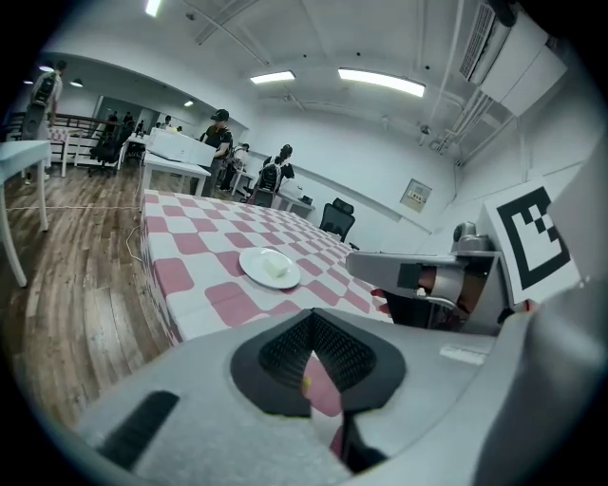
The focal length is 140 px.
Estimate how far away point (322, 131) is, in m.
2.980
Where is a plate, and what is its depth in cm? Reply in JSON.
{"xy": [255, 269], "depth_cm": 30.2}
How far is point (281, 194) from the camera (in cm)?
262.7
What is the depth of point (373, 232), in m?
2.762
